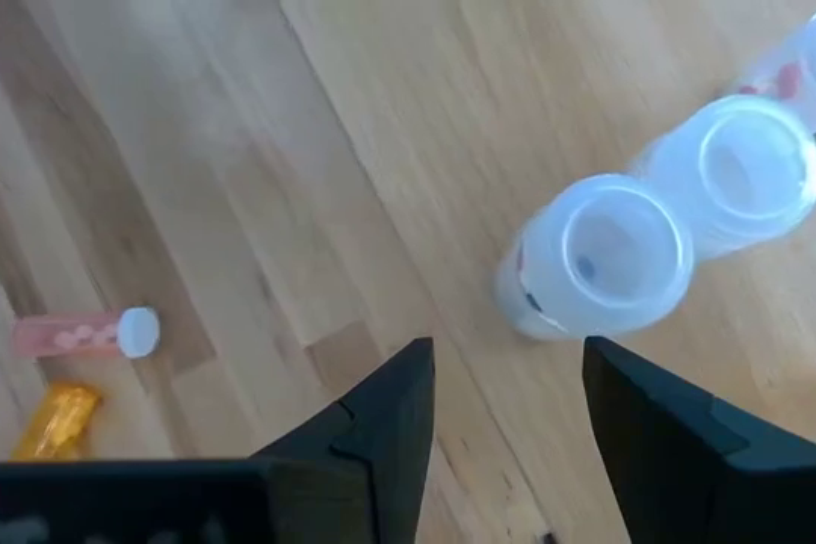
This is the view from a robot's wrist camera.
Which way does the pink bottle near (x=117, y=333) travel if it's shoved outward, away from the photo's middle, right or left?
Left

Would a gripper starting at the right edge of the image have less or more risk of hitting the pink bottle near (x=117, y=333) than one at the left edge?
Less

